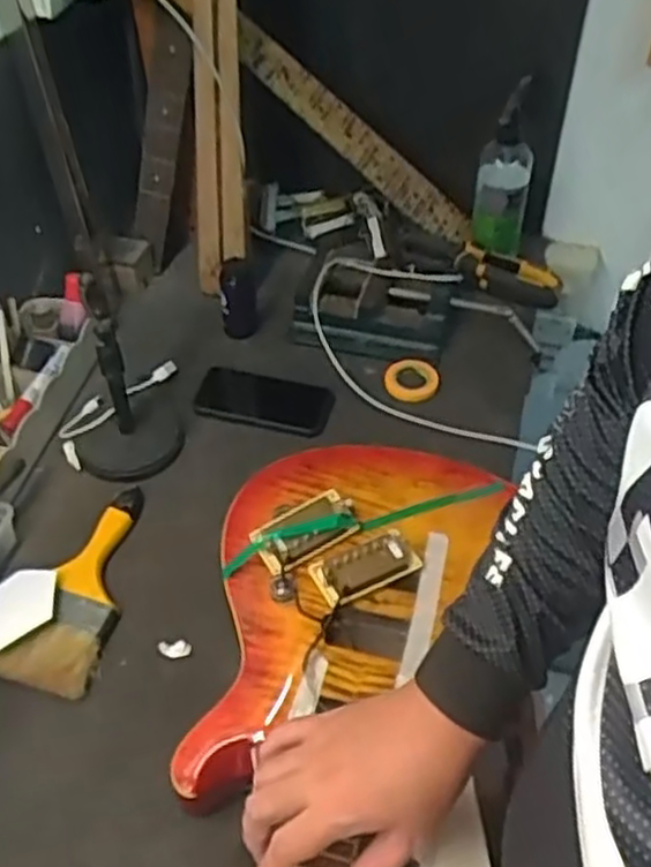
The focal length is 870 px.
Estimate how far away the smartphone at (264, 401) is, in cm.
98.3
